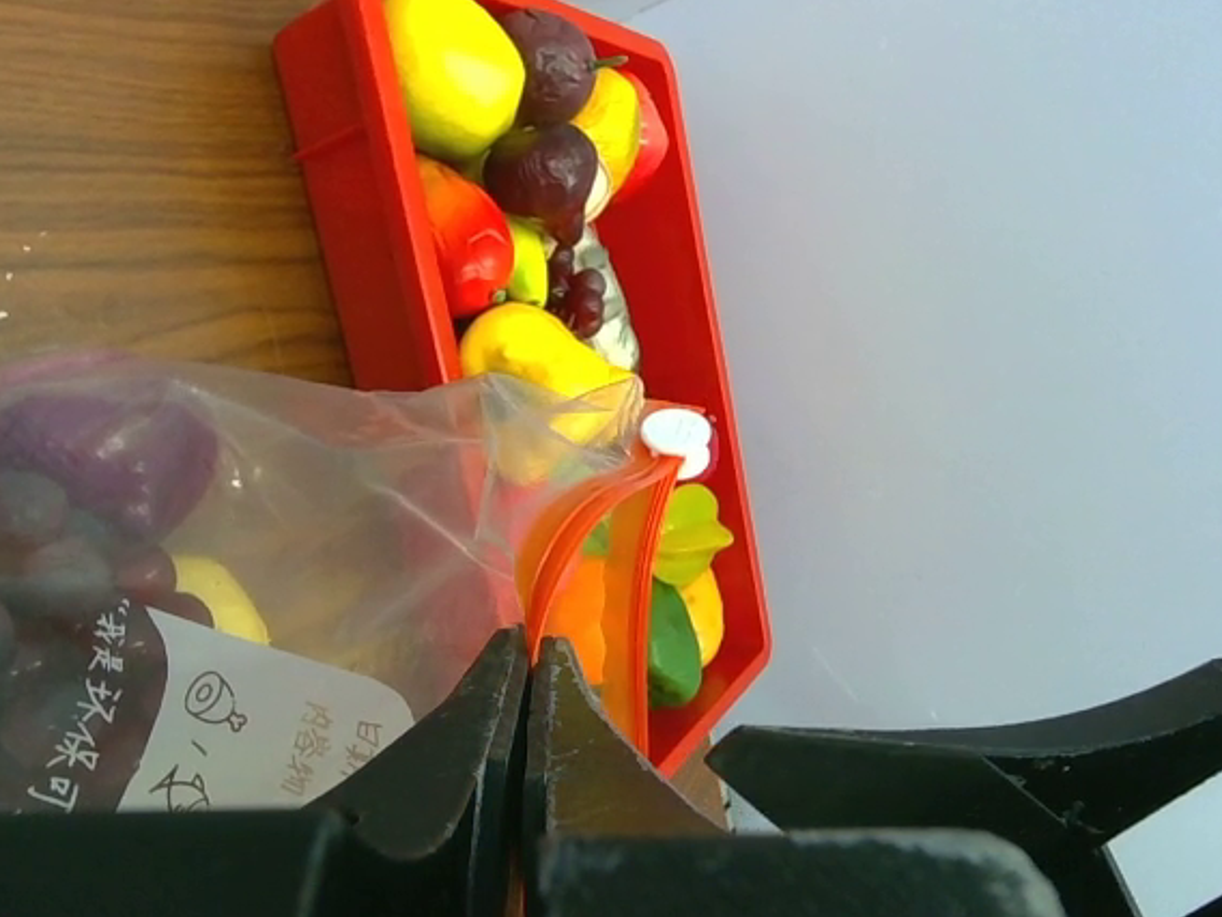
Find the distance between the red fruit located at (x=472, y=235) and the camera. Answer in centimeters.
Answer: 36.4 centimeters
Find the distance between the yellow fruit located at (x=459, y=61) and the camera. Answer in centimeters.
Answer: 35.5 centimeters
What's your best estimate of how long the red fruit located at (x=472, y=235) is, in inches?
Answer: 2.4 inches
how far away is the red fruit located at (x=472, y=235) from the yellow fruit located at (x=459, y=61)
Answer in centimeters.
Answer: 7.3 centimeters
